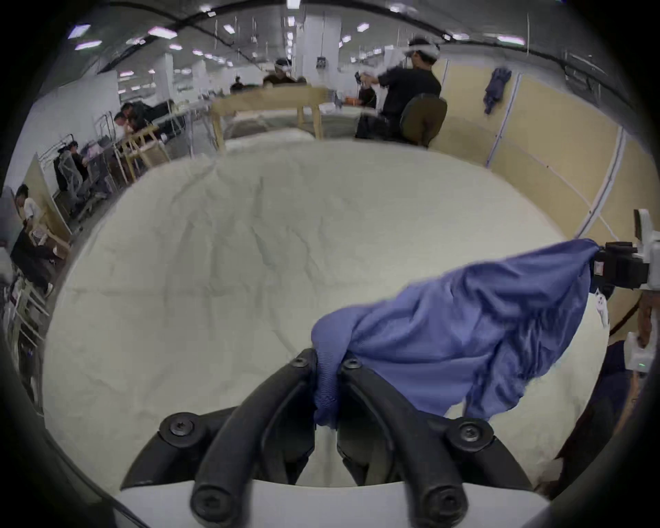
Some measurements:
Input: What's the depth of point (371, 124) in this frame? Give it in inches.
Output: 49.3 inches
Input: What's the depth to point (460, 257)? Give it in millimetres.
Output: 306 millimetres
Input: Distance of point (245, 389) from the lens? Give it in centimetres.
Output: 16.5 centimetres
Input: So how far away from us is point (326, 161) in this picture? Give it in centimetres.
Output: 53.2 centimetres
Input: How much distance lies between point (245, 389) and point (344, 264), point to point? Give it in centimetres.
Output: 20.5 centimetres
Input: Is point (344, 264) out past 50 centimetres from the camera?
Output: nope
